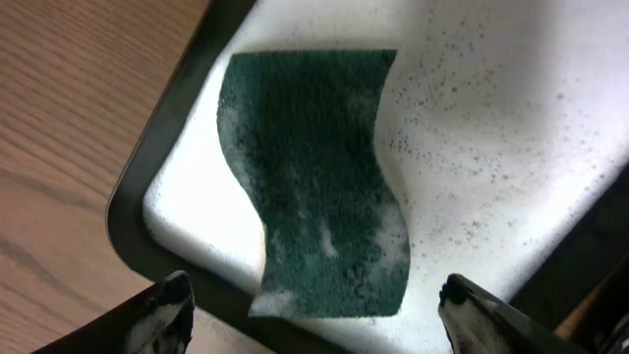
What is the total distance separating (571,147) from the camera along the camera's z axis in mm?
155

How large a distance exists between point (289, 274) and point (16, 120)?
0.17m

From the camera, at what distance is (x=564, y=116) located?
0.15m

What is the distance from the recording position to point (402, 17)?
0.486ft

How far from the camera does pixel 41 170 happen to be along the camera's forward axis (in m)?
0.18

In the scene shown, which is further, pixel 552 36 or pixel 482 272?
pixel 482 272

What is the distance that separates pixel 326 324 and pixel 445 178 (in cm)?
10.6

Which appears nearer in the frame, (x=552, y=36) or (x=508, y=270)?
(x=552, y=36)

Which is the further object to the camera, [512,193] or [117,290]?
[117,290]

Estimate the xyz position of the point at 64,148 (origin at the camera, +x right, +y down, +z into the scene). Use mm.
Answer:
(-140, -16, 175)

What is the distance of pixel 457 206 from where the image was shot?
164 millimetres

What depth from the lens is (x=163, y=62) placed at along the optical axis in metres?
0.16

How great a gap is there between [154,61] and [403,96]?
127 mm

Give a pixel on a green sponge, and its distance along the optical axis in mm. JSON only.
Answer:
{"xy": [314, 177], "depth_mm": 145}

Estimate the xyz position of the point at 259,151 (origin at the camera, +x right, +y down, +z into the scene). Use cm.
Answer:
(-2.5, -1.2, 14.4)

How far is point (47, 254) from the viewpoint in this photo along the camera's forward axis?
18.9 cm

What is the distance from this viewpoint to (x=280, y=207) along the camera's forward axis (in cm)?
14.9

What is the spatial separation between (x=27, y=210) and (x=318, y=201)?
0.17m
